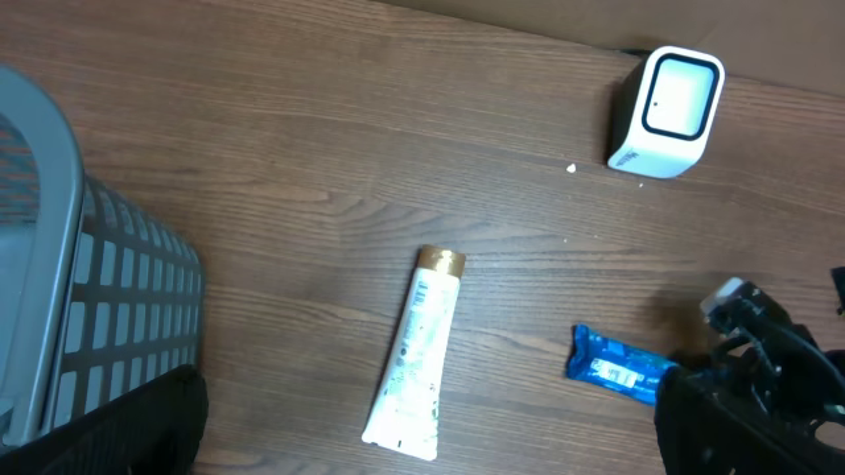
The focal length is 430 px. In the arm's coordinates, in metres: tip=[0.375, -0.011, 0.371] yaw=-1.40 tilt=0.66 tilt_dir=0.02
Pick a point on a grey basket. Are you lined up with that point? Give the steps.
Grey basket: at (103, 279)
Where the gripper would land if it went straight down: (383, 335)
Gap right in the image ~ -0.166 m
Gap up in the image ~ 0.038 m
Image right, in the arm's axes = (cos(yaw), sin(yaw)) = (cos(-1.40), sin(-1.40)) = (0.170, -0.985)
Image up, in the arm's axes = (-sin(yaw), cos(yaw)) = (0.985, 0.170)
Move = gap right * image right + gap up * image up = -0.166 * (0.170, -0.985) + 0.038 * (0.985, 0.170) = (0.009, 0.170) m
Goal = tip + move = (0.375, -0.011) + (0.009, 0.170) = (0.384, 0.159) m
Length of the move = sqrt(0.009**2 + 0.170**2) = 0.170 m
Lined up (within 0.02 m)? 0.170 >= 0.02, so no
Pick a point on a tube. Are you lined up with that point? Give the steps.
Tube: at (400, 429)
Where the gripper would land if it went straight down: (383, 335)
Gap right in the image ~ 0.020 m
Gap up in the image ~ -0.092 m
Image right, in the arm's axes = (cos(yaw), sin(yaw)) = (cos(-1.40), sin(-1.40)) = (0.170, -0.985)
Image up, in the arm's axes = (-sin(yaw), cos(yaw)) = (0.985, 0.170)
Move = gap right * image right + gap up * image up = 0.020 * (0.170, -0.985) + (-0.092) * (0.985, 0.170) = (-0.087, -0.035) m
Goal = tip + move = (0.375, -0.011) + (-0.087, -0.035) = (0.288, -0.046) m
Length of the move = sqrt((-0.087)**2 + (-0.035)**2) = 0.094 m
Lined up (within 0.02 m)? 0.094 >= 0.02, so no
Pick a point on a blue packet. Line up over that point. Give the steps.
Blue packet: at (623, 368)
Where the gripper would land if it went straight down: (383, 335)
Gap right in the image ~ 0.251 m
Gap up in the image ~ -0.031 m
Image right, in the arm's axes = (cos(yaw), sin(yaw)) = (cos(-1.40), sin(-1.40)) = (0.170, -0.985)
Image up, in the arm's axes = (-sin(yaw), cos(yaw)) = (0.985, 0.170)
Move = gap right * image right + gap up * image up = 0.251 * (0.170, -0.985) + (-0.031) * (0.985, 0.170) = (0.012, -0.253) m
Goal = tip + move = (0.375, -0.011) + (0.012, -0.253) = (0.387, -0.264) m
Length of the move = sqrt(0.012**2 + (-0.253)**2) = 0.253 m
Lined up before moving (within 0.02 m)? 0.253 >= 0.02, so no
